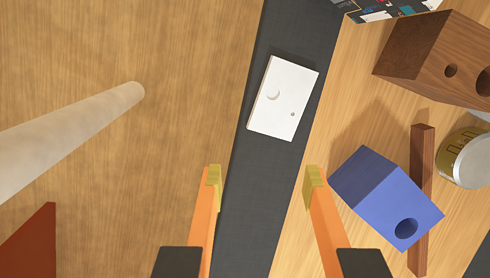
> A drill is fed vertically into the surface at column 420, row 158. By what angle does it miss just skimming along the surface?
~2°
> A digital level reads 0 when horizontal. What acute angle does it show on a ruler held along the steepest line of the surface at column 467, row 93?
~0°
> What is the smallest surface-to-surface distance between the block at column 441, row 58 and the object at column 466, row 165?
~2.4 inches
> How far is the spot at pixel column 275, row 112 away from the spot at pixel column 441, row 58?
~6.7 inches
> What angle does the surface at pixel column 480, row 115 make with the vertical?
~1°
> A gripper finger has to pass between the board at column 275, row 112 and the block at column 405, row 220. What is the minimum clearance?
~3.4 inches
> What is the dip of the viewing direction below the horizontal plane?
~69°
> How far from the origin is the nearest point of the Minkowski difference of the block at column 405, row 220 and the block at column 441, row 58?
~3.4 inches
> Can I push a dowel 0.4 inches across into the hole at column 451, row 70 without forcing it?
yes
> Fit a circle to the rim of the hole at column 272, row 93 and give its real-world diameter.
~0.6 inches
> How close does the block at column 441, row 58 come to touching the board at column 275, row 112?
~2.9 inches
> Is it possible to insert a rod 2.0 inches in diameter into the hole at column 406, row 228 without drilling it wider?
no
